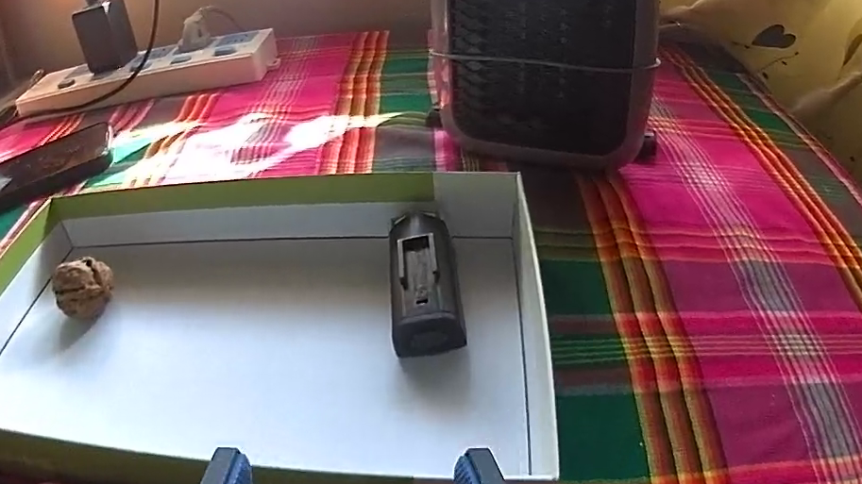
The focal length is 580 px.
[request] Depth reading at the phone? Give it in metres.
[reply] Approx. 0.359 m
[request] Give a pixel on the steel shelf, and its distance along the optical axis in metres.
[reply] Steel shelf not found
